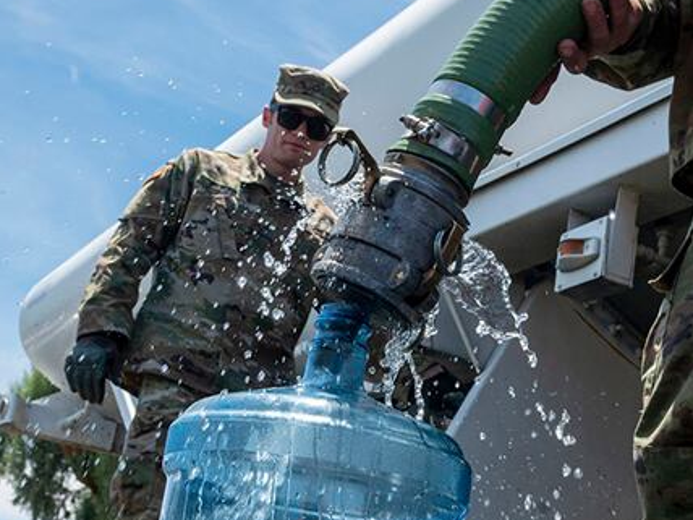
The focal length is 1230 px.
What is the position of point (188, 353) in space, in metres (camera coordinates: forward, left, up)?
(4.08, 0.51, -0.31)

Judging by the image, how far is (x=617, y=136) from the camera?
120 inches

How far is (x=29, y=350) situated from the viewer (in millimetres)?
7805

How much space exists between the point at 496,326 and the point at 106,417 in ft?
11.2

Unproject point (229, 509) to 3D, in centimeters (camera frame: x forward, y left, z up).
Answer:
(205, 19, -41)

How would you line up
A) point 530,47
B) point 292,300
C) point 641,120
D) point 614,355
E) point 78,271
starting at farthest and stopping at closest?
1. point 78,271
2. point 292,300
3. point 614,355
4. point 641,120
5. point 530,47

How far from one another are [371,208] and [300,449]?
0.48 meters

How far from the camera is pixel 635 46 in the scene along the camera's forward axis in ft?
6.77

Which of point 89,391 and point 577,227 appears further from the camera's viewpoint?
point 89,391

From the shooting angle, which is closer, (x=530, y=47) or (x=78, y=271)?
(x=530, y=47)

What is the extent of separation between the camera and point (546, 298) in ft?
11.5

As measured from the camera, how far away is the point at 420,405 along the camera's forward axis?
3.83m

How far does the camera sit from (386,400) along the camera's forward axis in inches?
83.4

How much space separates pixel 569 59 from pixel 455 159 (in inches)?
14.3

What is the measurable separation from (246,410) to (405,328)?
1.21 feet

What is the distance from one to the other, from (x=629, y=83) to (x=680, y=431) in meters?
0.68

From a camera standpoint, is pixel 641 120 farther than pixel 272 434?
Yes

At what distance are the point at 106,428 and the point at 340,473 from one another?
4.59 meters

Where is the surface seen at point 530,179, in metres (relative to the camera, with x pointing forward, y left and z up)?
(3.35, -0.50, 0.22)

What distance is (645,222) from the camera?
3210mm

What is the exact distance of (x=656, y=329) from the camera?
2.00 m

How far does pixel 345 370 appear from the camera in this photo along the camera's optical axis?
175 centimetres

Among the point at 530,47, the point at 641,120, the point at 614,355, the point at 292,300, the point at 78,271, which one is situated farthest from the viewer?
the point at 78,271
